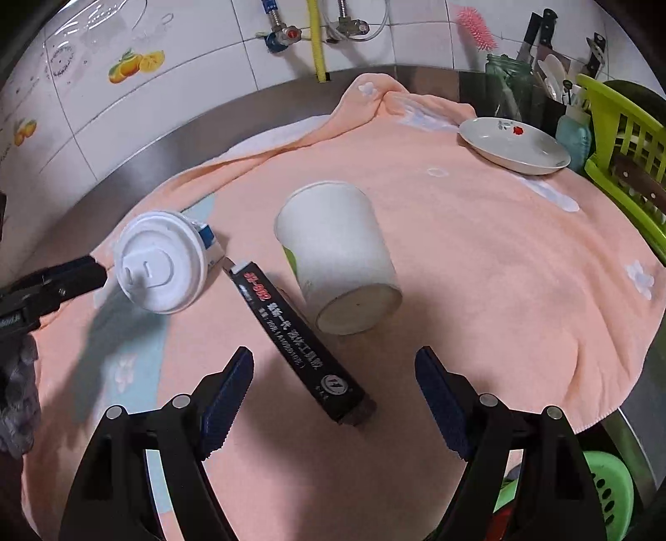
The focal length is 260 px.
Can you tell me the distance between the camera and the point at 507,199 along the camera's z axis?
8.48 inches

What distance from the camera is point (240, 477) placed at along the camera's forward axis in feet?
0.368

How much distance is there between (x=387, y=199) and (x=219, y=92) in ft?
1.140

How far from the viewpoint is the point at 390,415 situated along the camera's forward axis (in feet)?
0.411

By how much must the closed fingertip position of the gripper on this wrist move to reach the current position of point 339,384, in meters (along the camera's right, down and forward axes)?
(0.002, 0.006, -0.028)

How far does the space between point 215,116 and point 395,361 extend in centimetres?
43.3

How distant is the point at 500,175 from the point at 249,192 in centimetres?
32.6

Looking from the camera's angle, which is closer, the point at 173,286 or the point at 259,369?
the point at 259,369

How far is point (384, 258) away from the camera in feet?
0.458

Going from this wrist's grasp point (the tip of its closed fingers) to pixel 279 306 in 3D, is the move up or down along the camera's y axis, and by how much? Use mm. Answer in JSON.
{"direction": "up", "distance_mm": 24}

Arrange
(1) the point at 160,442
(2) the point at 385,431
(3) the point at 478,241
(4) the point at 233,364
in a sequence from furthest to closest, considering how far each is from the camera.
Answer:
(3) the point at 478,241 → (2) the point at 385,431 → (4) the point at 233,364 → (1) the point at 160,442

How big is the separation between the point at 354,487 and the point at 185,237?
0.209m

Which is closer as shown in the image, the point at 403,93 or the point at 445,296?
the point at 445,296

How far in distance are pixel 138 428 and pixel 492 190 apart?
13.01 inches

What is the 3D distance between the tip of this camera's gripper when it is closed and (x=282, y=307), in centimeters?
3.6

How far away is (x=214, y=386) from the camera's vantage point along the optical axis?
8.0cm

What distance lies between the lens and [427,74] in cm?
36.0

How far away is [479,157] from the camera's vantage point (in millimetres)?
276

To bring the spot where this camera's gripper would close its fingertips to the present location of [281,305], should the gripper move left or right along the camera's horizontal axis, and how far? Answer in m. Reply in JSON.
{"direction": "left", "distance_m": 0.027}

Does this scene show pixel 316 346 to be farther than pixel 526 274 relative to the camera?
No

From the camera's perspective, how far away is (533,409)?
10.4 cm

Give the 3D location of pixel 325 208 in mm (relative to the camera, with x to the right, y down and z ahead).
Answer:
(-4, -46, 151)

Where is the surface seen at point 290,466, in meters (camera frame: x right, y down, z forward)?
(-0.023, 0.102, 0.115)

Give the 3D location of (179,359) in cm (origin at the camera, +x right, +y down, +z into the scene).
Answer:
(-12.2, 6.1, 17.2)

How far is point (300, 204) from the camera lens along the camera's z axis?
0.518 feet

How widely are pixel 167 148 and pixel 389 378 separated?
17.45 inches

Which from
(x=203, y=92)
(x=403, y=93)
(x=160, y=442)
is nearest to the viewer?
(x=160, y=442)
